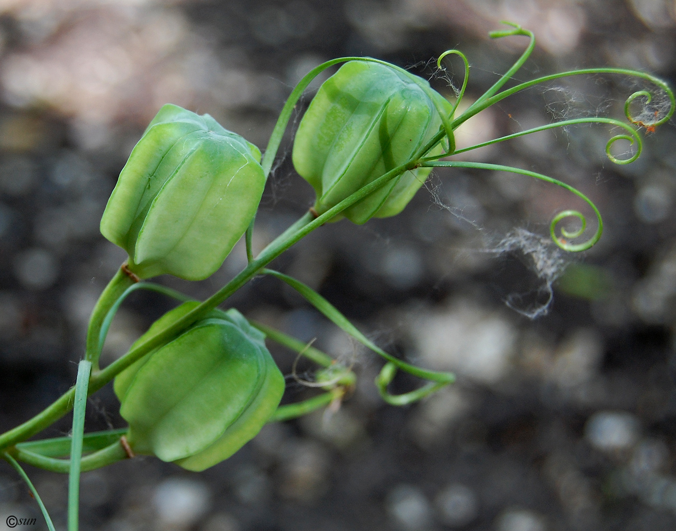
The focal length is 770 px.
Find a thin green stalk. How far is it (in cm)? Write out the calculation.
Location: (573, 121)
Edges: (425, 158), (638, 136)
Span in pixels = √((638 − 425)² + (158 − 136)²) = 214 px
True span ≈ 3.0 cm
Distance from the camera = focal length × true span / span in pixels = 770 × 3.0 / 214 = 10.8 cm
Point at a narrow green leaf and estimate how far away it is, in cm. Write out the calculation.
Location: (355, 331)
Edges: (263, 269), (444, 384)
Span in pixels = √((444 − 263)² + (384 − 269)²) = 214 px
True span ≈ 3.4 cm
Distance from the camera = focal length × true span / span in pixels = 770 × 3.4 / 214 = 12.2 cm
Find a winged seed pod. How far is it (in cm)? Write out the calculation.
Location: (183, 195)
Edges: (140, 277), (221, 126)
Span in pixels = √((221 − 140)² + (277 − 126)²) = 171 px
True span ≈ 2.5 cm
Distance from the camera = focal length × true span / span in pixels = 770 × 2.5 / 171 = 11.3 cm
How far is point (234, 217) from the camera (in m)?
0.108
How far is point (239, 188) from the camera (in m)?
0.107
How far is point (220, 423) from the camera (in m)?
0.116
